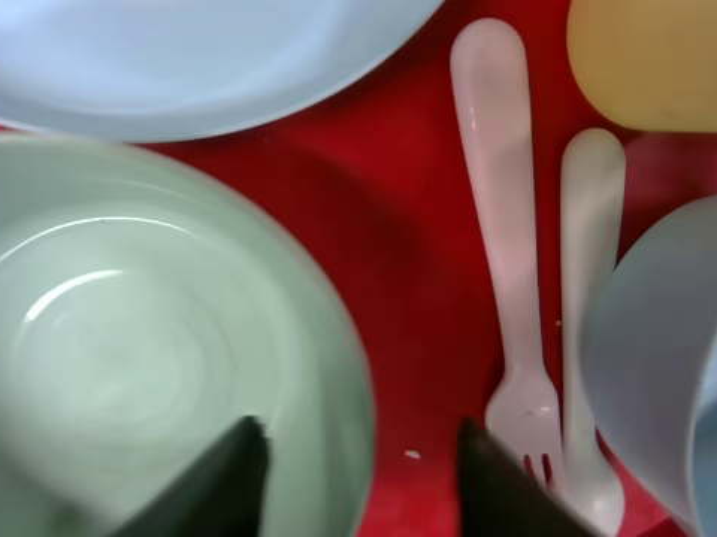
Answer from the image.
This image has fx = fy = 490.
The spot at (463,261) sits 14.7 cm from the camera.
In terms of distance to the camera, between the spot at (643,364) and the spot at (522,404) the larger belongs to the spot at (522,404).
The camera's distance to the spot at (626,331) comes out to 13.3 cm.
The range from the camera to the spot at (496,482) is 6.6 cm.
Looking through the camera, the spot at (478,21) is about 13.2 cm away.
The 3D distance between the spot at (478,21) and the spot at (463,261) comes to 6.8 cm.
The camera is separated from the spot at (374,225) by 14.0 cm.
